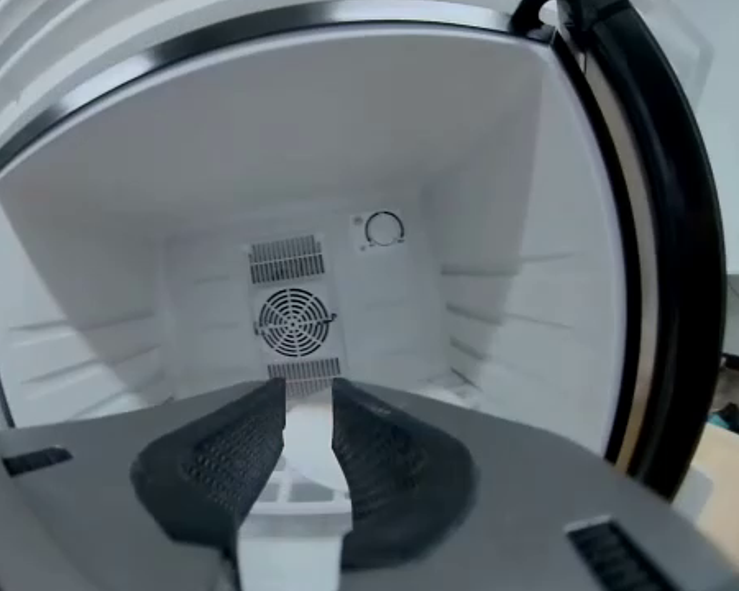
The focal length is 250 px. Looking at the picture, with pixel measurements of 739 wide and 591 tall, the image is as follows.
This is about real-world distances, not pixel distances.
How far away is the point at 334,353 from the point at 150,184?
0.831 ft

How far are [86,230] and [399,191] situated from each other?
13.13 inches

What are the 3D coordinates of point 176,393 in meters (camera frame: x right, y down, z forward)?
(-0.239, 0.137, 0.255)

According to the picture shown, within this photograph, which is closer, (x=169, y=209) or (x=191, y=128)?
(x=191, y=128)

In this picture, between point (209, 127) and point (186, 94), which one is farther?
point (209, 127)

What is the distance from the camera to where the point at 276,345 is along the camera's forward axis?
279 millimetres

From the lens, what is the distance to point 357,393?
3.93 inches

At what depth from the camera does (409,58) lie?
0.280 feet

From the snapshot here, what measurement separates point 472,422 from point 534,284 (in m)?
0.12

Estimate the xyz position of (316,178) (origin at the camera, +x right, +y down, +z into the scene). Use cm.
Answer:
(-4.7, -10.9, 20.9)

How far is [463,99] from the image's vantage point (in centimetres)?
11.5

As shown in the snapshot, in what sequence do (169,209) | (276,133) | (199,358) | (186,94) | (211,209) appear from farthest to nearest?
1. (199,358)
2. (211,209)
3. (169,209)
4. (276,133)
5. (186,94)

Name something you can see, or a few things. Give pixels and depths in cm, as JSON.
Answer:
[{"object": "fan", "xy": [289, 320], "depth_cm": 27.6}]

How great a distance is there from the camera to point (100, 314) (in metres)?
0.15

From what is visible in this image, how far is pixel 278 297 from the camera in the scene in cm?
27.4

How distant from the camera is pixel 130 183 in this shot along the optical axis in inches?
4.51

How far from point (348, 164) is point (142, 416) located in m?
0.21

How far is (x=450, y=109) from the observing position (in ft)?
0.41
